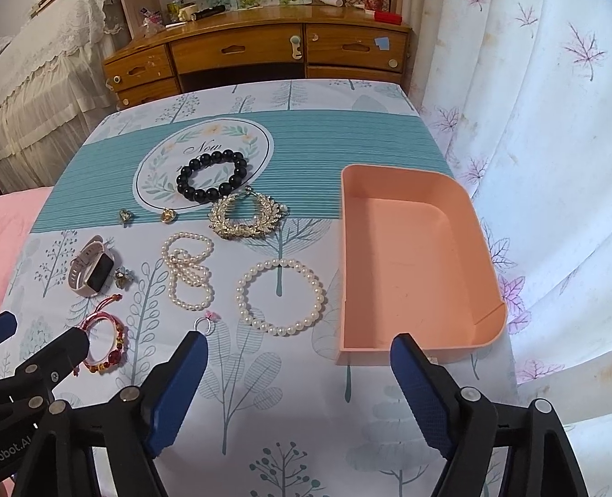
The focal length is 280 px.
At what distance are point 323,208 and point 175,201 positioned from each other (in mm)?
174

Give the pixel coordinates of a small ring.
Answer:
[205,325]

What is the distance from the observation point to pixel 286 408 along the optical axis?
0.599ft

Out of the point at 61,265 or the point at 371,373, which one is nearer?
the point at 371,373

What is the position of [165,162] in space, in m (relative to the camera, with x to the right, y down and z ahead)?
(-0.200, -0.127, 0.351)

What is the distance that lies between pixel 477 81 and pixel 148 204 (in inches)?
22.73

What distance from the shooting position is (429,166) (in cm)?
32.9

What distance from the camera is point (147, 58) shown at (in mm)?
760

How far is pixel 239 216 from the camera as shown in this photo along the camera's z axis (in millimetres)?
286

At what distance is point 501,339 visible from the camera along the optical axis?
7.90 inches

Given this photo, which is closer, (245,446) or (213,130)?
(245,446)

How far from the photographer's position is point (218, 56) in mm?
799

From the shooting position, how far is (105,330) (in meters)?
0.215

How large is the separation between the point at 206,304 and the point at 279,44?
3.007 ft

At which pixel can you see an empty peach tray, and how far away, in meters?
(459, 245), 0.249 meters

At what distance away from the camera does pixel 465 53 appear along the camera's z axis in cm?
41.1

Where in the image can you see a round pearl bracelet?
(281,296)

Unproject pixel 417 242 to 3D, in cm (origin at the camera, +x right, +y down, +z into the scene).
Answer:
(10.9, -0.7, 26.0)

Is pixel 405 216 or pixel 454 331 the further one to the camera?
pixel 405 216

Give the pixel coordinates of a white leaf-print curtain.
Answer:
(559, 136)

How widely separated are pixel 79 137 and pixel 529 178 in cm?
159.6
